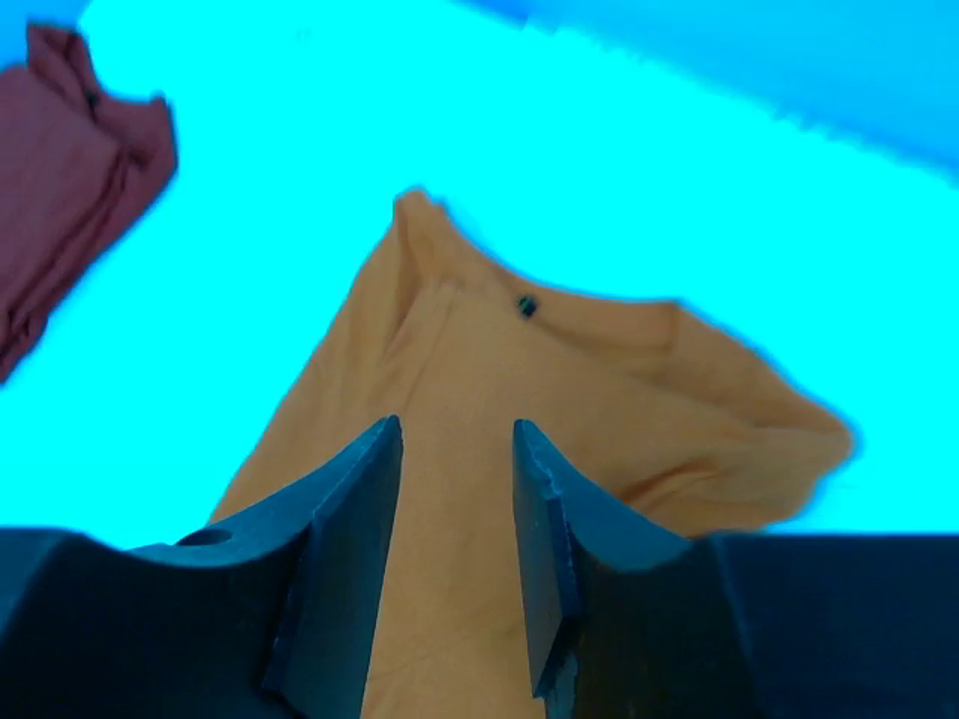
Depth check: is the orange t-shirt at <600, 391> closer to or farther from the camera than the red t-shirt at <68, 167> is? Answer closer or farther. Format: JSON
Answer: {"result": "closer"}
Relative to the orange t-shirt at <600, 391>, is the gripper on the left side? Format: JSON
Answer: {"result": true}
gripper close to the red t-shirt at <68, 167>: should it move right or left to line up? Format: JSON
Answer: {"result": "left"}
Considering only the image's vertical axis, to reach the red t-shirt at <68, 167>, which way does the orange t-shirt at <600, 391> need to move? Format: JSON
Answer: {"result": "up"}
